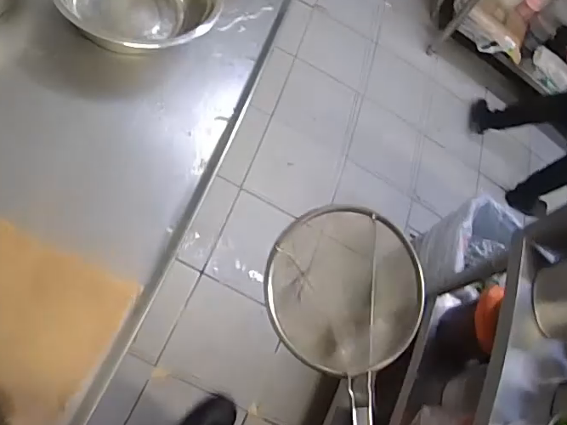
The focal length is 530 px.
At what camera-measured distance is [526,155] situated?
7.885ft

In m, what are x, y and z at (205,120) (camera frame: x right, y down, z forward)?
(-0.098, -0.118, 0.661)

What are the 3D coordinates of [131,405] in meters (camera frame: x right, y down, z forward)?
(-0.391, 0.538, 1.337)

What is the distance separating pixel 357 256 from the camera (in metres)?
0.612

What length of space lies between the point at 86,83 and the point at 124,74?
51 mm

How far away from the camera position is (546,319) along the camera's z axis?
873 millimetres

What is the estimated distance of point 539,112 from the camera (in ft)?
8.408

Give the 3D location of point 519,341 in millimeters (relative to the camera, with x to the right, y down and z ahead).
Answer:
(429, 218, 836)

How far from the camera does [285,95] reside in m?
1.882

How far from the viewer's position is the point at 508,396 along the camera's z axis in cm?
80.2

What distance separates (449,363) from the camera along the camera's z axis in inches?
45.46

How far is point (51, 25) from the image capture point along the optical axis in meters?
0.648

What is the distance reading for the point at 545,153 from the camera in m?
2.435
